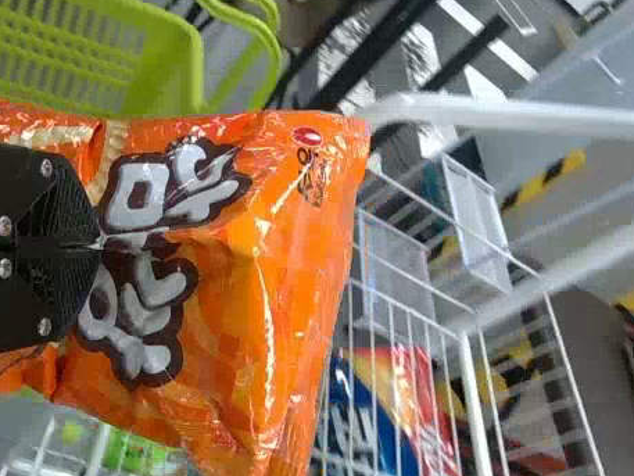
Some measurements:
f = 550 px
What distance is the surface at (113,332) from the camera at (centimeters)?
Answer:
Approximately 17.9 cm.
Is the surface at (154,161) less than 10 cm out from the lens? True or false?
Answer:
false
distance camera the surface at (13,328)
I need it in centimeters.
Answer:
About 13.8 cm from the camera.
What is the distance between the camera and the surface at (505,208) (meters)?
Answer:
It's 2.118 m away.
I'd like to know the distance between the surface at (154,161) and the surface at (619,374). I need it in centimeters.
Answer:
It's about 127.9 cm.
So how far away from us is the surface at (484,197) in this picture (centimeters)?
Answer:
202.0 cm or so.
